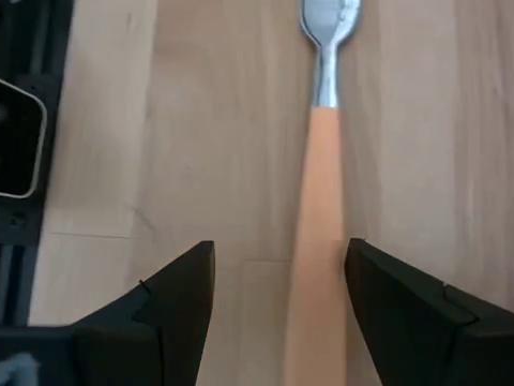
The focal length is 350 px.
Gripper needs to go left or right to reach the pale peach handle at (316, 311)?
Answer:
Right
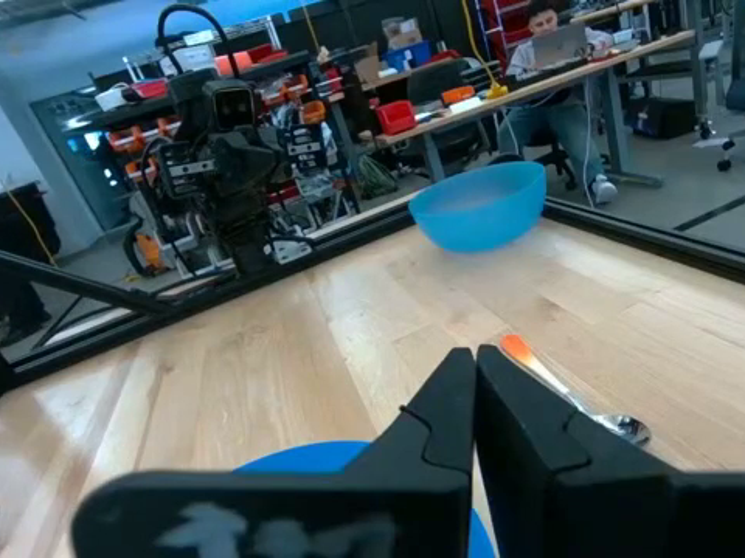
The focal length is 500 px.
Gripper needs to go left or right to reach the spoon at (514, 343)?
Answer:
Right
